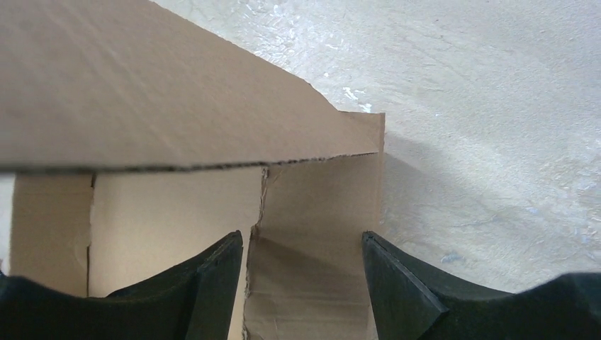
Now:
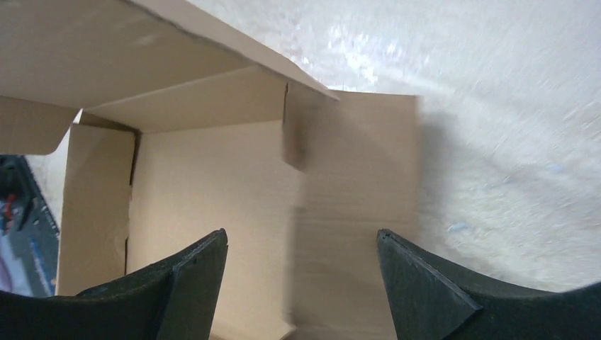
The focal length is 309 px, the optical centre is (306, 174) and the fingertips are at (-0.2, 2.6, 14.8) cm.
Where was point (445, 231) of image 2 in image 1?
[439, 261]
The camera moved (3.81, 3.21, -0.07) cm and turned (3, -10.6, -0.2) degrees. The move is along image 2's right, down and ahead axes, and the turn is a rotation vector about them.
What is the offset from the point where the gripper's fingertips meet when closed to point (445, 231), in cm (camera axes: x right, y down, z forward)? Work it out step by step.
In image 1: (439, 261)
Lens distortion: small
With the camera's turn undone = (439, 261) rotated by (-3, 10.6, 0.2) degrees = (516, 290)
Shift in x = 516 - 445 = 71 px
Pixels from centre = 516 - 306 = 210 px
Depth = (focal length × move right - pixels from centre × move ahead) / shift = (309 × 3.81 - 210 × (-0.07)) / 71 = (1177.29 - (-14.7)) / 71 = 1191.99 / 71 = 16.8 cm
Right of the camera = (x - centre x) × depth / focal length = (445 - 306) × 16.8 / 309 = 7.6 cm
Down from the camera = (y - centre y) × depth / focal length = (231 - 174) × 16.8 / 309 = 3.1 cm
Offset = (right, down, depth) - fingertips = (7.6, 3.1, 16.8) - (-0.2, 2.6, 14.8) = (7.8, 0.5, 2.0) cm
Would closing now pinch that exact spot? no
